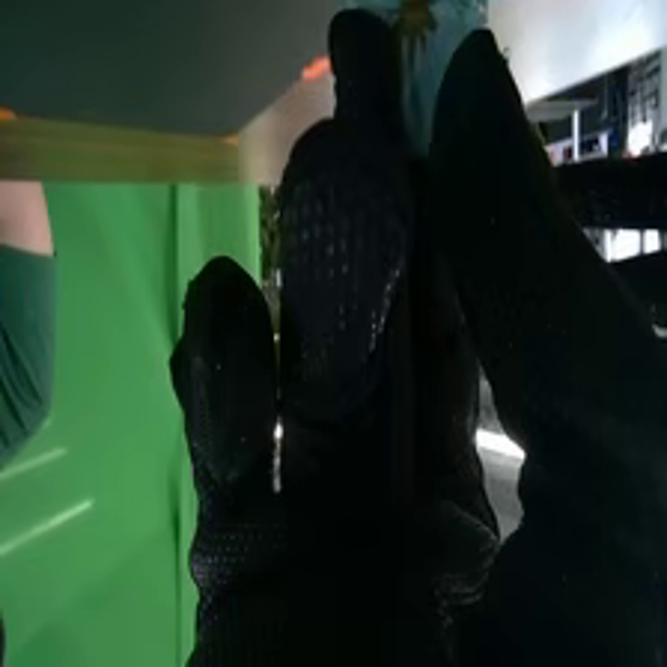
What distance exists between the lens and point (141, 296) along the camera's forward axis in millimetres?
1131

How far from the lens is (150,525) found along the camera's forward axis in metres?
1.190

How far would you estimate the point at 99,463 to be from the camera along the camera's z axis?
1.077 m

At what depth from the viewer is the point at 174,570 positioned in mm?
1249

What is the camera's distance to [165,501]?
3.992ft

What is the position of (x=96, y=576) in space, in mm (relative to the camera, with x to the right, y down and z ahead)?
(-787, 452, 1093)

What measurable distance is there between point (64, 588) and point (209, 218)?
0.809 meters

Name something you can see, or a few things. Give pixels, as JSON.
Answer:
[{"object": "light blue flower", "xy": [436, 58]}]

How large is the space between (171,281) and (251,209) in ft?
1.132

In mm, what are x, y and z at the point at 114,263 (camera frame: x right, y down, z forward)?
(-718, -124, 1080)

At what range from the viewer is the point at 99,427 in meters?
1.071

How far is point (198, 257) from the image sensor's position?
4.000 ft

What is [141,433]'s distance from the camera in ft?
3.783

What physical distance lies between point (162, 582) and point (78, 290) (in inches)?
25.23

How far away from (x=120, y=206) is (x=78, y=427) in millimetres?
410
